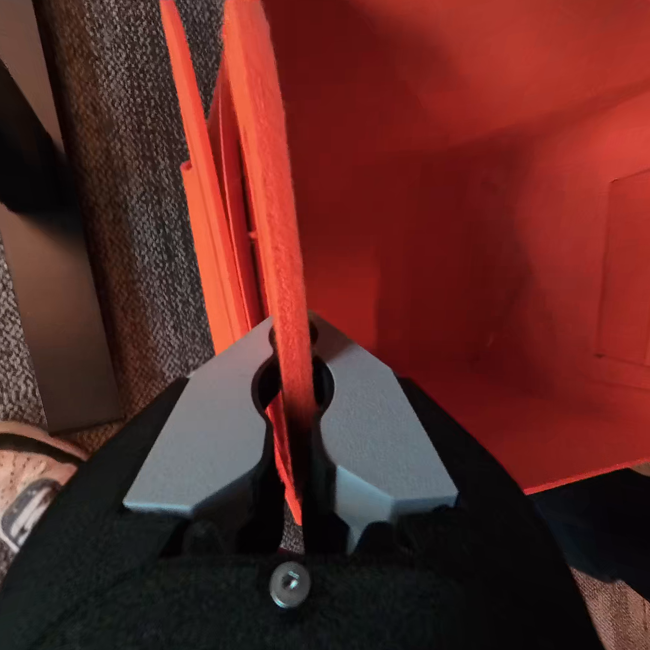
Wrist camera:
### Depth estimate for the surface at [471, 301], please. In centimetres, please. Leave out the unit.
34.0

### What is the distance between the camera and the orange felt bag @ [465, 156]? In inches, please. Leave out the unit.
11.0

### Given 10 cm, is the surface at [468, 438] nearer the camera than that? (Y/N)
Y.

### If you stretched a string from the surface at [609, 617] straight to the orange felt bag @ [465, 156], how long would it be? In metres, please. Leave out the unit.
1.079

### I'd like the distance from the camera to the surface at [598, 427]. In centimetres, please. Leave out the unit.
25.9

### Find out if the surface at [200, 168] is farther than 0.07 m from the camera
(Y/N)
Y.

